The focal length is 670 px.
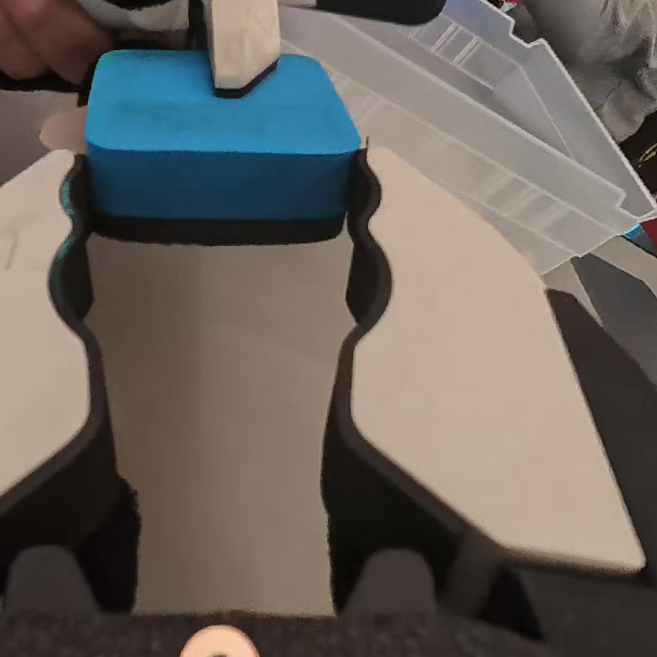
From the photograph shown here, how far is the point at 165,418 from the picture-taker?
249 millimetres

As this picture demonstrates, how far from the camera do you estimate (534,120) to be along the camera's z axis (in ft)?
1.700

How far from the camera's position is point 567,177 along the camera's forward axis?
0.387 meters

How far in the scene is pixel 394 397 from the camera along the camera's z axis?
0.263ft

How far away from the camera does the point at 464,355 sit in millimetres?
87

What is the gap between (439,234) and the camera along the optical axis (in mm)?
104

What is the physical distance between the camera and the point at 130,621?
0.182 feet
